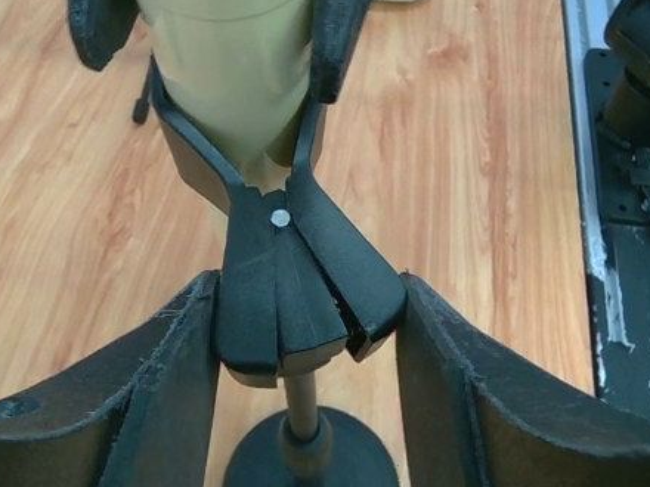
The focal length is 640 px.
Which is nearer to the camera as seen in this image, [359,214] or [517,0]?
[359,214]

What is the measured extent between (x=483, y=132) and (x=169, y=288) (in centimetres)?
29.9

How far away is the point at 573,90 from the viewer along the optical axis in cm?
58.7

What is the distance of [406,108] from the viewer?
57.5 centimetres

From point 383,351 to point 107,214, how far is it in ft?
0.808

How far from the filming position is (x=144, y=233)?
1.649 ft

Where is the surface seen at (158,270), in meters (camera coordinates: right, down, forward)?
(-0.126, 0.020, 0.485)

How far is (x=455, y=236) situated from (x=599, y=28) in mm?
302

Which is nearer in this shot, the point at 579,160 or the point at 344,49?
the point at 344,49

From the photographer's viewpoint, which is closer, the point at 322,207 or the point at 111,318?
the point at 322,207

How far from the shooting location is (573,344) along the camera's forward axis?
0.455 meters

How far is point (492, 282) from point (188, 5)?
1.341 feet

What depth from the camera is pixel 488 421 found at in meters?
0.078

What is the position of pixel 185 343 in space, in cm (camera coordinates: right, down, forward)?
(-2.2, 1.6, 10.2)

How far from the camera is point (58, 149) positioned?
1.800 ft

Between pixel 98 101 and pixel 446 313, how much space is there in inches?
21.09

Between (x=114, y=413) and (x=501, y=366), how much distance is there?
2.11 inches

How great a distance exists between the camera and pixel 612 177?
1.716 feet

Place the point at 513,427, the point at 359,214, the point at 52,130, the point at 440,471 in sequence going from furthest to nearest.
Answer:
the point at 52,130, the point at 359,214, the point at 440,471, the point at 513,427

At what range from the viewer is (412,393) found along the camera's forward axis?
0.418 feet

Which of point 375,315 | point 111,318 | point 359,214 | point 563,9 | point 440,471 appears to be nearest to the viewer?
point 440,471

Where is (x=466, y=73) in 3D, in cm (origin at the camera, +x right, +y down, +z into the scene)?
(13.3, -16.2, 59.9)

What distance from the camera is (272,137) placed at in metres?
0.149
